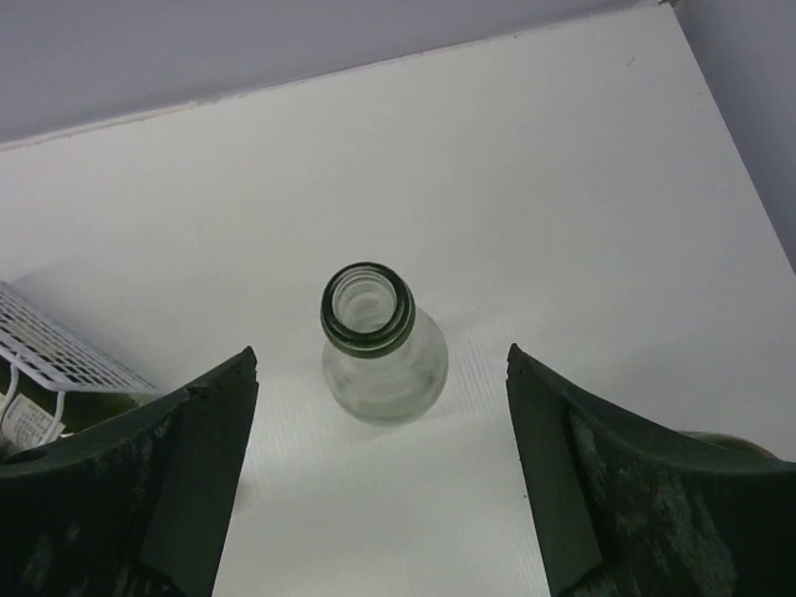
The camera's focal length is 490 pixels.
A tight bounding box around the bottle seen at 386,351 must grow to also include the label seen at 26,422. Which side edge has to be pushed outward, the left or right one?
left
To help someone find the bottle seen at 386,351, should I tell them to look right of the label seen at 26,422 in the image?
yes
